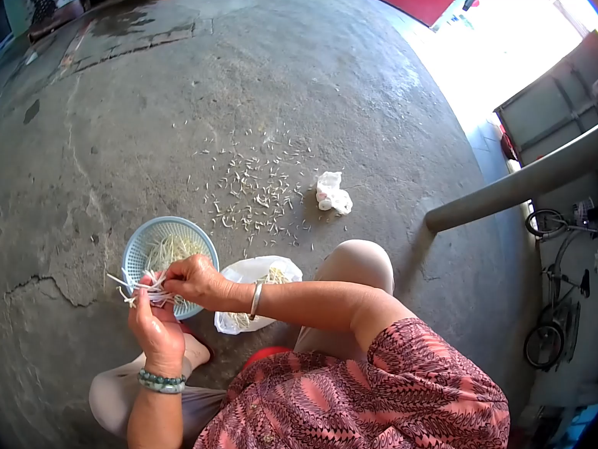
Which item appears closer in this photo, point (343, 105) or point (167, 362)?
point (167, 362)

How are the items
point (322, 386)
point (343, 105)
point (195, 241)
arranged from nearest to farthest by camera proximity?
point (322, 386) < point (195, 241) < point (343, 105)

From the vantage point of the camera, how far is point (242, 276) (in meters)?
0.607

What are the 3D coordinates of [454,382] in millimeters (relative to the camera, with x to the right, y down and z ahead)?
(150, 150, 150)

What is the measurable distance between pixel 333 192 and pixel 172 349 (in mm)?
724

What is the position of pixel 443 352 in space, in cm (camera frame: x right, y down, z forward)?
(15.8, 14.0, 19.3)

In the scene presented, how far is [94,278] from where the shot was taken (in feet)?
1.895

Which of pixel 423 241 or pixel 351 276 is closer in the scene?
pixel 351 276

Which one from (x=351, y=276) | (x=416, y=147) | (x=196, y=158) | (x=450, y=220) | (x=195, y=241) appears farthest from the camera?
(x=416, y=147)

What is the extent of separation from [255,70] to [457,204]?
113.6 cm

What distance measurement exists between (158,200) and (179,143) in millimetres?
240

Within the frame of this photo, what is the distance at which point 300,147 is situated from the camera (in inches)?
36.11

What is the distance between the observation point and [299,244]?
80.9 centimetres

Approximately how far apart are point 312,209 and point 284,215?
0.109 m

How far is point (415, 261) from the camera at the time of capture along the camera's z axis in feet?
3.163

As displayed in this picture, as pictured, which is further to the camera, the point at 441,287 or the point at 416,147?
the point at 416,147

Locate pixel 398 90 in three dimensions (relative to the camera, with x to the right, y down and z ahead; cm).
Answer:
(67.5, -88.8, 129.6)

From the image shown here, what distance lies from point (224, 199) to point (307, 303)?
1.855 ft

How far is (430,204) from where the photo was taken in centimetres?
108.9

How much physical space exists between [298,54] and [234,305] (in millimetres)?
1360

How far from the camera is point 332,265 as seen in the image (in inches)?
16.49

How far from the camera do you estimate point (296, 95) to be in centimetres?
100.5

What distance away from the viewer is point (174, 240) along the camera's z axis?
66.2 cm
